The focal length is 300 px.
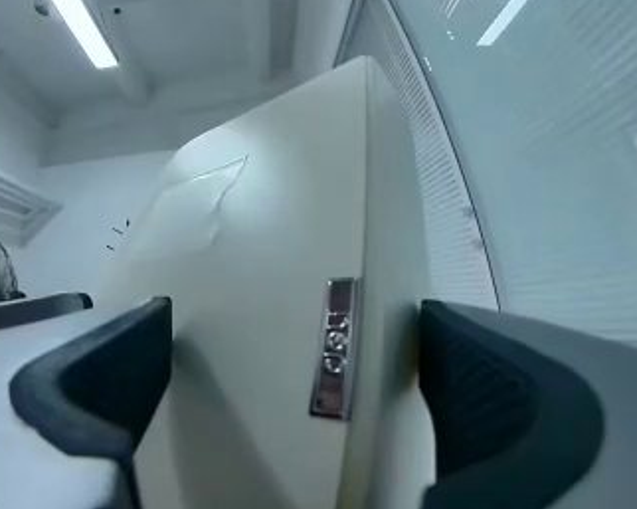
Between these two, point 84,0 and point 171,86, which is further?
point 171,86

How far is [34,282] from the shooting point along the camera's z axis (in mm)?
2265

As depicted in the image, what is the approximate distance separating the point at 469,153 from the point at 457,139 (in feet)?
0.210

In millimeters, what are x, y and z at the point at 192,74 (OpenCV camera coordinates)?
(-1401, -1924, 2698)

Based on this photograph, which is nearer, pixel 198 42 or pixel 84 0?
pixel 84 0

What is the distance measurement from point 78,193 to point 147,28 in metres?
1.766

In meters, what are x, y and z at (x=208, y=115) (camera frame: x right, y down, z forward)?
(-1.157, -1.403, 2.749)

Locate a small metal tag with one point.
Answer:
(333, 349)

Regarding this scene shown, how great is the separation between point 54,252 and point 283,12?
3.200 m

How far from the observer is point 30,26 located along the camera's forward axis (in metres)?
1.312

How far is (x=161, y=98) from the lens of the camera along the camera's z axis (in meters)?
2.689

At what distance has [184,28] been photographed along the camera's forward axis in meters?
2.038

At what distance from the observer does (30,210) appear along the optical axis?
7.559ft

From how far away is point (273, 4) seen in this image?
78.10 inches

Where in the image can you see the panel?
(248,234)

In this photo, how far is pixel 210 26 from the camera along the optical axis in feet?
6.904

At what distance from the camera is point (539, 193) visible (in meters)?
0.598

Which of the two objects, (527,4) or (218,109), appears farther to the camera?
(218,109)

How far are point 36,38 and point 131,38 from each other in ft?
2.928
